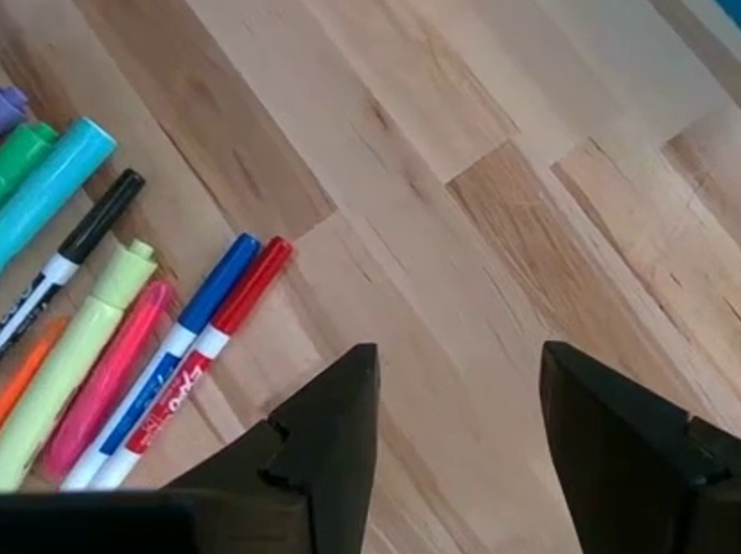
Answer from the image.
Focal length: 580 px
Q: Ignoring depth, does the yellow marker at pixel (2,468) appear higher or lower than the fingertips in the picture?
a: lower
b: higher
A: a
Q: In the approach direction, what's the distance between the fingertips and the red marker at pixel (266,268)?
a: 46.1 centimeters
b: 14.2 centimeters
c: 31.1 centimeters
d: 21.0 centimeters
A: b
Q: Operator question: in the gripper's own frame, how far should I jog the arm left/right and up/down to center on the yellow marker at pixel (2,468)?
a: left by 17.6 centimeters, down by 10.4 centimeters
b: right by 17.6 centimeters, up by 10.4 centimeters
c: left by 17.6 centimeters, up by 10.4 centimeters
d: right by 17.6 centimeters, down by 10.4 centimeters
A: a
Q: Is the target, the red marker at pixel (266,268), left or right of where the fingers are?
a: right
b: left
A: b
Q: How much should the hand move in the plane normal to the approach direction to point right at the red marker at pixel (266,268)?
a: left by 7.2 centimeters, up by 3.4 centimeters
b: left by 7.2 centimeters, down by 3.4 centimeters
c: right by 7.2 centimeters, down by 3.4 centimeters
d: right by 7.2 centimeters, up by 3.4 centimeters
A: b
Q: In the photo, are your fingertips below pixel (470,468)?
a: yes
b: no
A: b
